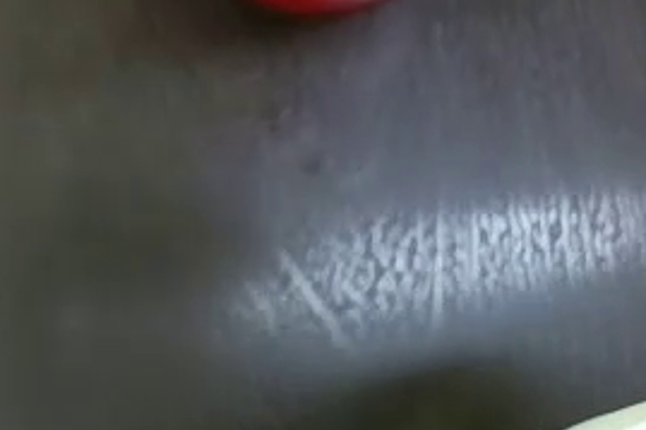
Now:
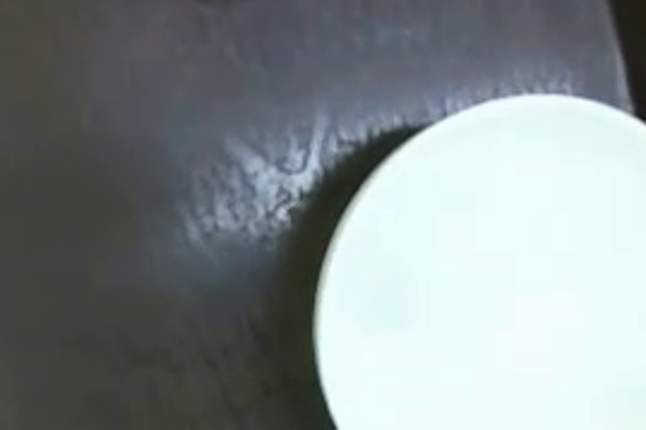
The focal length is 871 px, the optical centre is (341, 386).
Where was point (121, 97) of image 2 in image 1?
[219, 277]
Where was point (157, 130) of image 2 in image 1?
[257, 317]
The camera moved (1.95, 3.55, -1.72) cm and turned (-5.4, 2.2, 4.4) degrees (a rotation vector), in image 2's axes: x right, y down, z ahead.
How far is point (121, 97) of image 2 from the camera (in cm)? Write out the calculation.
In image 1: (219, 277)
Lens distortion: too large to triangulate
Estimated depth ≈ 22.6 cm
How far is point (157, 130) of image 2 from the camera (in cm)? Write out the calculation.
In image 1: (257, 317)
Lens distortion: too large to triangulate
Estimated depth ≈ 23.2 cm
